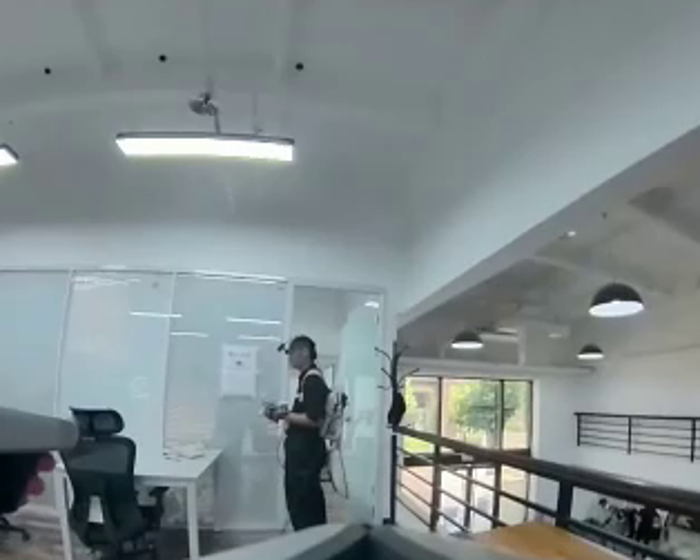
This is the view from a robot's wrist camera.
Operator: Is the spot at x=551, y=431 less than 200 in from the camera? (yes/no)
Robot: no
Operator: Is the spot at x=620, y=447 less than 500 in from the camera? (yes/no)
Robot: yes
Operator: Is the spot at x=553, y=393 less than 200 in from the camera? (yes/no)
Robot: no
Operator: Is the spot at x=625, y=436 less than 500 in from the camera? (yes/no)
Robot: yes
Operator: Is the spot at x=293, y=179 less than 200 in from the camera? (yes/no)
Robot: yes
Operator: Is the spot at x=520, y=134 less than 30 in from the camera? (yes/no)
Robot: no
